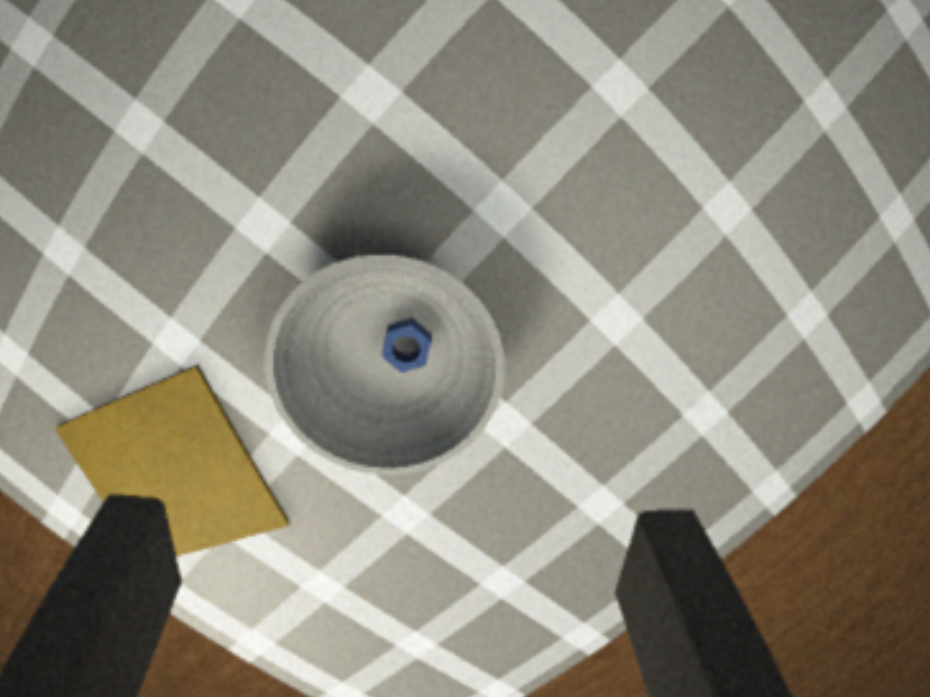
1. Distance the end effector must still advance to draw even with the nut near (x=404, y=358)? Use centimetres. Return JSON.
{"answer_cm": 13.0}
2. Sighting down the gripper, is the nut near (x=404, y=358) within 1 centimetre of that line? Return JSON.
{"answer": false}
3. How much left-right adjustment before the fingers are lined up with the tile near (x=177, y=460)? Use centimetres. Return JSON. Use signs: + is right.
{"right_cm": -9.7}
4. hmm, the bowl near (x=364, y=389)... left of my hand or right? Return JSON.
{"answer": "left"}
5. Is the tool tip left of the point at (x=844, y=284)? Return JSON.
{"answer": true}
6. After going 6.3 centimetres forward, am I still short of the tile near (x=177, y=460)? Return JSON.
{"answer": true}
